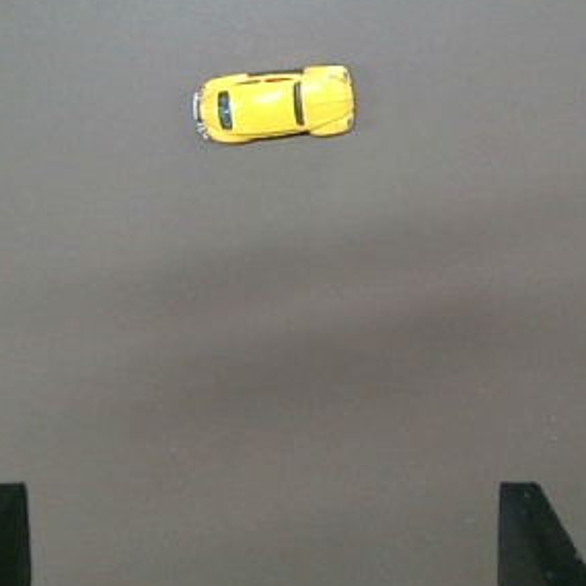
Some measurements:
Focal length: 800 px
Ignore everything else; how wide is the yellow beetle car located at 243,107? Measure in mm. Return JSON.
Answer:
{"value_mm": 45}
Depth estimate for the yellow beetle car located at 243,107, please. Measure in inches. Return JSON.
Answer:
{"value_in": 21.0}
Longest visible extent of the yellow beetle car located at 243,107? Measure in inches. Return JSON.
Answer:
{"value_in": 4.4}
